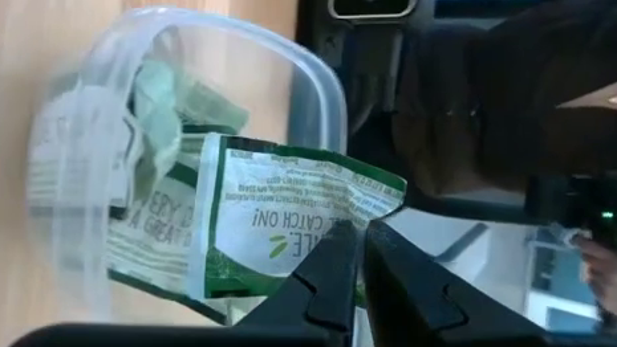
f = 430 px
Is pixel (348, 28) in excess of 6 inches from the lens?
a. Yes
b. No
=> a
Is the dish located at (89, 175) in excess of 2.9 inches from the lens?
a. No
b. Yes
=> b
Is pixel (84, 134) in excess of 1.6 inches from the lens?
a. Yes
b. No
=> a
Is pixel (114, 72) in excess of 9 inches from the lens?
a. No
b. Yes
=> a
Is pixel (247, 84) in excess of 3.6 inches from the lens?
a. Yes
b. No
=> a
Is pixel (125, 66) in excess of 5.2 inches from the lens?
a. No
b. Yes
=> a
